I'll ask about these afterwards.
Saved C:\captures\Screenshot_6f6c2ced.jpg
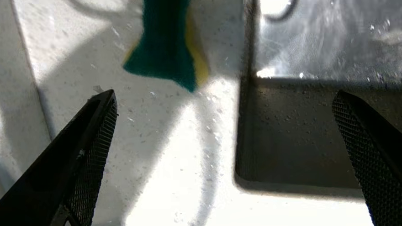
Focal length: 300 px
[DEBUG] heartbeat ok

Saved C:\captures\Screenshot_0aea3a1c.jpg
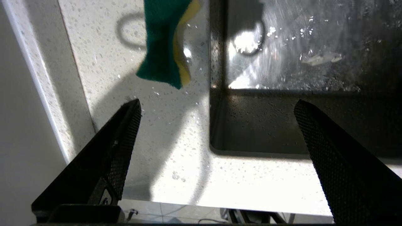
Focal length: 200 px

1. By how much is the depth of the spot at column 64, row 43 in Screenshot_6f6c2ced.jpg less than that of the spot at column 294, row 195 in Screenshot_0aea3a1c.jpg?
8.1 centimetres
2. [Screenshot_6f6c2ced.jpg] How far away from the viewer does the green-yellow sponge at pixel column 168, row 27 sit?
~17.2 centimetres
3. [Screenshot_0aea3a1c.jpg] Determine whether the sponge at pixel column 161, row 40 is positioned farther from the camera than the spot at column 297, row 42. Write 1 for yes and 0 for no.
0
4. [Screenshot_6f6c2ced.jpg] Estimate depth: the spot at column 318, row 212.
~25.5 centimetres
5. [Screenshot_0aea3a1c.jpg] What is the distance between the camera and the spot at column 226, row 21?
~39.0 centimetres
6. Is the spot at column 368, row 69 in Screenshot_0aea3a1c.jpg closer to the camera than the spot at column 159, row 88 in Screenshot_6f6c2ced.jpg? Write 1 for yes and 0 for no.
0
